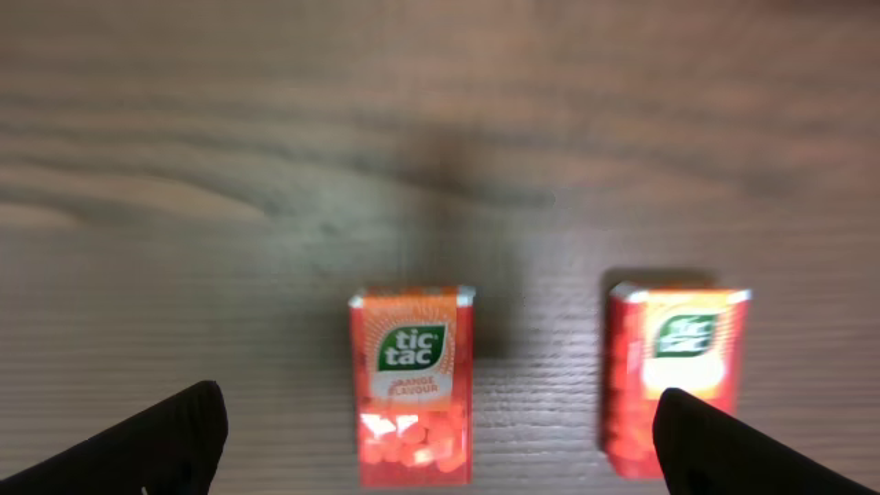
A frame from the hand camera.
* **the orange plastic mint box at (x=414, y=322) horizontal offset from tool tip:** left: 0.008m
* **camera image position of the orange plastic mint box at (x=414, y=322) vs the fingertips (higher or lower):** higher
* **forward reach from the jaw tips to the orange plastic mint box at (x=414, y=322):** 0.042m
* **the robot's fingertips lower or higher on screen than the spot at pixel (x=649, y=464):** higher
